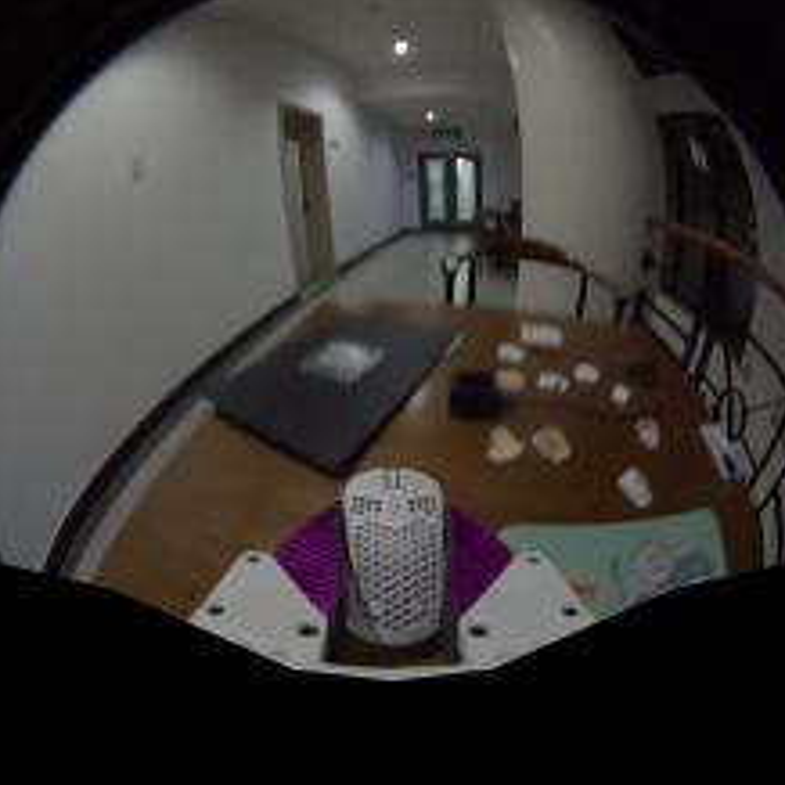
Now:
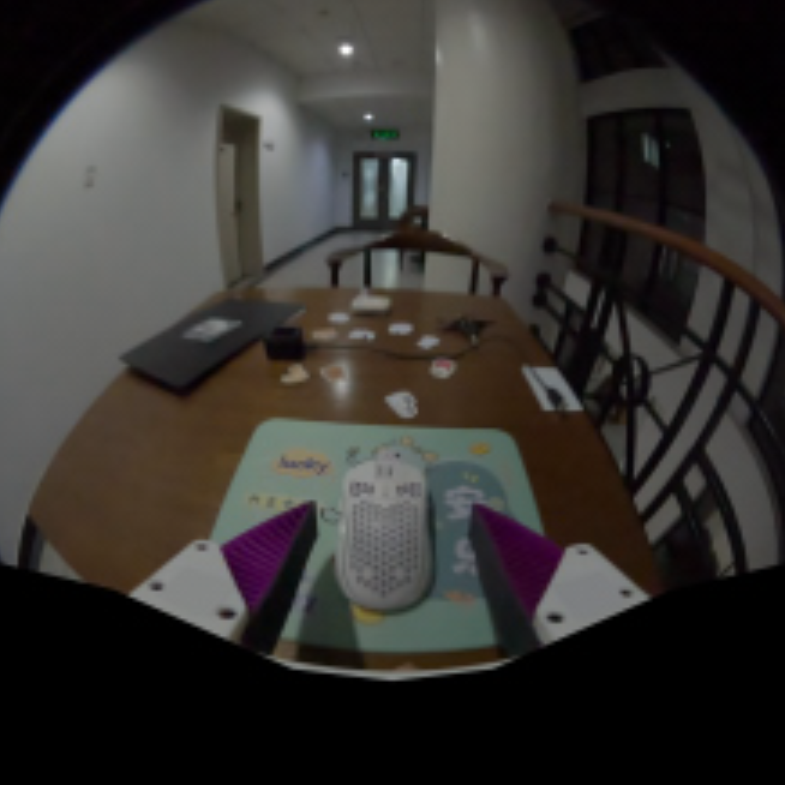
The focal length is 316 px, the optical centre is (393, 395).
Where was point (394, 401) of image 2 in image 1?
[626, 484]
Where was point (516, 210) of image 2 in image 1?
[616, 222]
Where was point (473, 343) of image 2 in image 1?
[662, 397]
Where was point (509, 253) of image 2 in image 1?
[612, 268]
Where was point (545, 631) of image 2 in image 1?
on the gripper
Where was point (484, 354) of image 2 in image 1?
[669, 411]
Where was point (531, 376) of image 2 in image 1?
[709, 438]
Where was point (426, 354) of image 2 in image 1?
[626, 413]
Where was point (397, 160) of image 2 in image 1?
[462, 160]
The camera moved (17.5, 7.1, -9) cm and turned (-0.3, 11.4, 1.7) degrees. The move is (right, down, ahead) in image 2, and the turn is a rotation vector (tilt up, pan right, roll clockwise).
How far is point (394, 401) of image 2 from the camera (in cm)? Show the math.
Match in image 1: (626, 484)
Lens distortion: too large to triangulate
Depth: about 35.7 cm
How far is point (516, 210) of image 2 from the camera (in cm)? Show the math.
Match in image 1: (616, 222)
Lens distortion: too large to triangulate
Depth: about 121.4 cm
